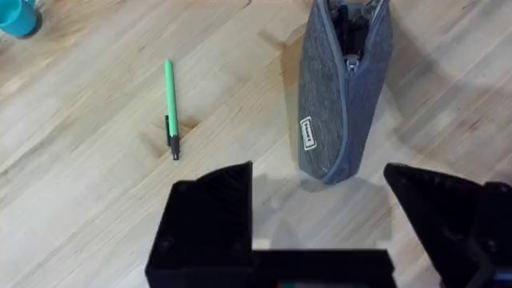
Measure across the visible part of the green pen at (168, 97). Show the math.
Actual span ≈ 14.3 cm
Opposite edges: (165, 60), (175, 159)
Span in the image = √((175 - 165)² + (159 - 60)²) = 100 px
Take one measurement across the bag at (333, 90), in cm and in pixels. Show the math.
Actual span ≈ 9.6 cm
Opposite edges: (299, 88), (379, 93)
Span in the image = √((379 - 299)² + (93 - 88)²) = 80 px
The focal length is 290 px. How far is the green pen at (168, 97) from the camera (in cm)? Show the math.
Distance = focal length × actual span / span in the image = 290 × 14.3 / 100 = 41.5 cm
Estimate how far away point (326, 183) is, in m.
0.35
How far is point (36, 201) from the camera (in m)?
0.40
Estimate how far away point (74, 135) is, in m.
0.41
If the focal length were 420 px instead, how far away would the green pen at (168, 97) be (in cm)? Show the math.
Distance = focal length × actual span / span in the image = 420 × 14.3 / 100 = 60.1 cm
